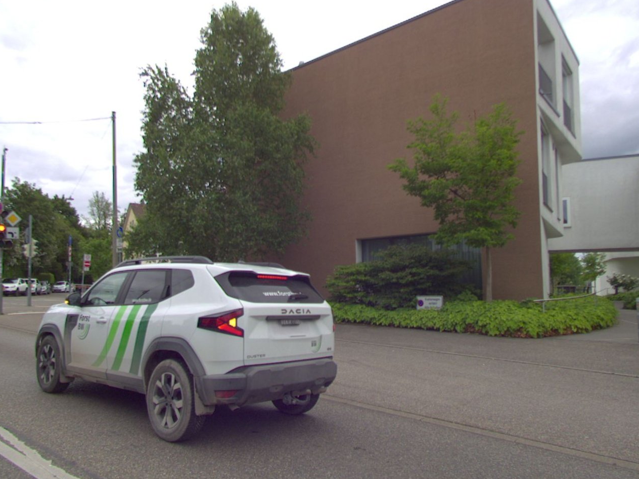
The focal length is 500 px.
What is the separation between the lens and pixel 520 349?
10251mm

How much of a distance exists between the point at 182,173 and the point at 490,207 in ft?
36.9

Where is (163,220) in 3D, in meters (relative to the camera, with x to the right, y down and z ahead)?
(-5.06, -0.60, 16.09)

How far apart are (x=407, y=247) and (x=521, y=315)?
4171mm

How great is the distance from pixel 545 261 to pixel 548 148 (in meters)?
4.72

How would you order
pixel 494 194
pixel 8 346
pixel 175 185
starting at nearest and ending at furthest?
pixel 8 346 → pixel 494 194 → pixel 175 185

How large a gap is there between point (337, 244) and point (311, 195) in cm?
238

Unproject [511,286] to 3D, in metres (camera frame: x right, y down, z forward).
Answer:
(5.57, 1.33, 15.04)

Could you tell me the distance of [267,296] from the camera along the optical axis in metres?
3.90

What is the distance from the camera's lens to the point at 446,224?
13.6 meters

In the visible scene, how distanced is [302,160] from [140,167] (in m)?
6.56

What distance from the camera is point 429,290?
591 inches

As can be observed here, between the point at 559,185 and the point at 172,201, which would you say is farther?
the point at 559,185

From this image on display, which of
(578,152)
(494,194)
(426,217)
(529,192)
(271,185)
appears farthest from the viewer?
(578,152)

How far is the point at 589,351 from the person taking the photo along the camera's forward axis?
977cm

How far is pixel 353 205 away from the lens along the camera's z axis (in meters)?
18.9

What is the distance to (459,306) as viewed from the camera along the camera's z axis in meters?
13.4

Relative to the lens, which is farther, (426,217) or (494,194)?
(426,217)

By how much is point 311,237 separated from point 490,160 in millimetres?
8454

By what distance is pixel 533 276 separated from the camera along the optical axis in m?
14.7

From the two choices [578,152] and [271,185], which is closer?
[271,185]

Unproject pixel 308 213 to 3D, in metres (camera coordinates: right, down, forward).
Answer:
(-0.42, -0.89, 17.86)

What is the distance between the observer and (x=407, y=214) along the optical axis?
1740cm
